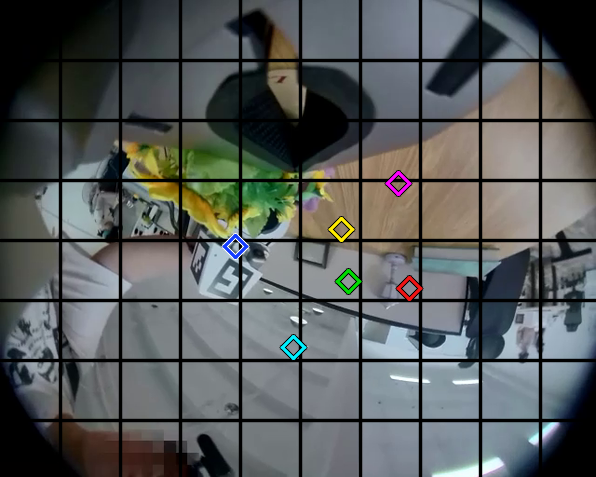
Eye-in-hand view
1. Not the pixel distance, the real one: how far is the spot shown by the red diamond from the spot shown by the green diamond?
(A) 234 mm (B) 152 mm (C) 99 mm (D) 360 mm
A
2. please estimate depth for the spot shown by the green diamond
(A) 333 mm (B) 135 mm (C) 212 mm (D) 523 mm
D
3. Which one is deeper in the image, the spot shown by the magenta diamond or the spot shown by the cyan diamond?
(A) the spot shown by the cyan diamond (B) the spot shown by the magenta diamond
A
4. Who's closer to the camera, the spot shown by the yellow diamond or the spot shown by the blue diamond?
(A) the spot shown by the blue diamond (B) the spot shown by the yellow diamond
A
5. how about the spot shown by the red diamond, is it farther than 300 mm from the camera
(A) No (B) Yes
B
